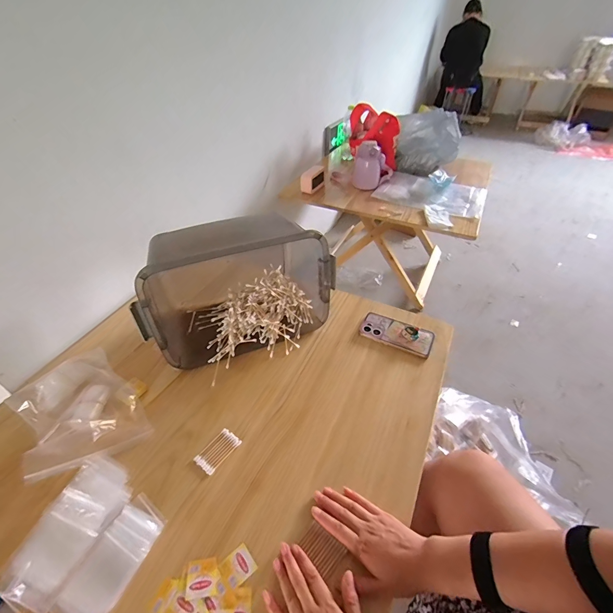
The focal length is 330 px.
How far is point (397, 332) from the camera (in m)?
0.745
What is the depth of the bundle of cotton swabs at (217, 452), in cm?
57.6
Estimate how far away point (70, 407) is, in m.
0.587
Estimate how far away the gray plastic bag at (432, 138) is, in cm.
150.1
